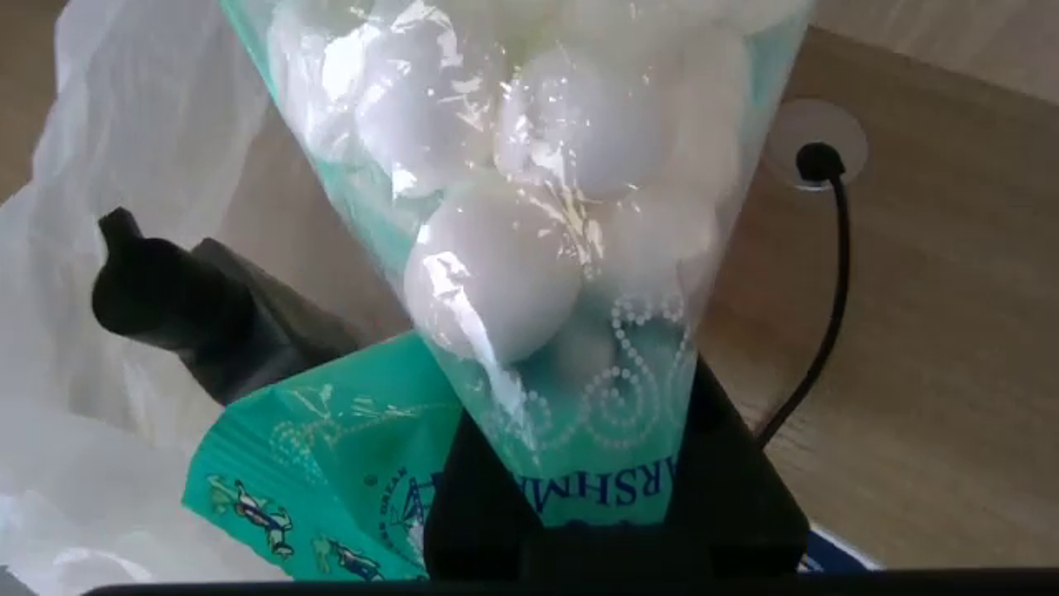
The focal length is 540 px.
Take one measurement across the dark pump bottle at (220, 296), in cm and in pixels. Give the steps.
Real size ≈ 4.5 cm
Edge pixels: (180, 358), (244, 259)
Size in the image = sqrt((244 - 180)^2 + (358 - 259)^2) = 118 px
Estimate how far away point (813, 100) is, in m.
0.33
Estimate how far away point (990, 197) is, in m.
0.30
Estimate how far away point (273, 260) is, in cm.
30.3
